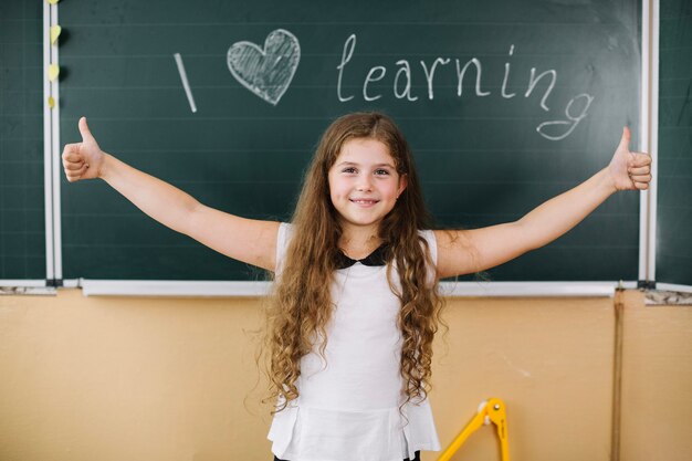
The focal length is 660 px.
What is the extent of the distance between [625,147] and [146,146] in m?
1.32

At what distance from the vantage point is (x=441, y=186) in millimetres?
1973

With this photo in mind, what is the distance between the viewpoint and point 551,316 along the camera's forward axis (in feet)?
6.75

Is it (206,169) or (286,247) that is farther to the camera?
(206,169)

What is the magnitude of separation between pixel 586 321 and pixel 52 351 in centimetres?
167

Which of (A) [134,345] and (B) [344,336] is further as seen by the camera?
(A) [134,345]

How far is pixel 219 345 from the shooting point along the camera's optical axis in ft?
6.81

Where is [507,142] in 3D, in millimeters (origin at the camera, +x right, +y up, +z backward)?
(478, 261, -1963)

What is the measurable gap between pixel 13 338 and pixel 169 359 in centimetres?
50

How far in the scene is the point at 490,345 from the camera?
207 centimetres

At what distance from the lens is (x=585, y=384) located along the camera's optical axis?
2078 millimetres

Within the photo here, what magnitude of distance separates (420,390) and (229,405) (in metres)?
0.85

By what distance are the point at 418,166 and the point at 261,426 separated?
94 centimetres

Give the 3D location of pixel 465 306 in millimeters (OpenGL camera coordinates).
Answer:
(371, -236, -2055)

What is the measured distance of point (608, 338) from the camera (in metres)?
2.06

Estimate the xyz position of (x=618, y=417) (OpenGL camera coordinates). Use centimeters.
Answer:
(85, -58, -206)

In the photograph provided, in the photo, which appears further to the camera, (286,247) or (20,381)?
(20,381)

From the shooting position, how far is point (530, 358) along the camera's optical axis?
6.80 feet

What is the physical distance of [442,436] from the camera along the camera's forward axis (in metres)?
2.08

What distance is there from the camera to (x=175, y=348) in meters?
2.08

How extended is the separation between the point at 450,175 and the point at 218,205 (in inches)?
27.3
